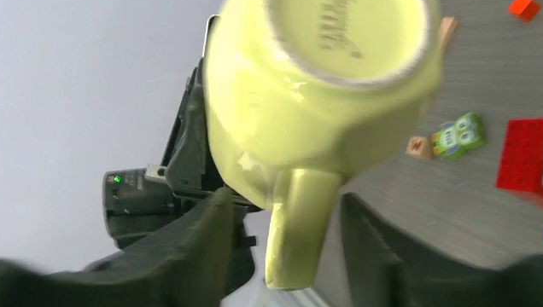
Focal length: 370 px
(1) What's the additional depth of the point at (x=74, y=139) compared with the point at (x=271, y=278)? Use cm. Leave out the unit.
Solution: 51.3
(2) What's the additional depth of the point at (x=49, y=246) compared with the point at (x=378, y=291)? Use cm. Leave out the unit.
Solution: 60.5
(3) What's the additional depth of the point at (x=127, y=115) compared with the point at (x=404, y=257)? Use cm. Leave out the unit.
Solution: 59.6
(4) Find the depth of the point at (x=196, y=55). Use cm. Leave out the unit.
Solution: 70.0
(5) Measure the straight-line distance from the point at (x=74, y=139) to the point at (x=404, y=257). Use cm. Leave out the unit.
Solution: 67.9
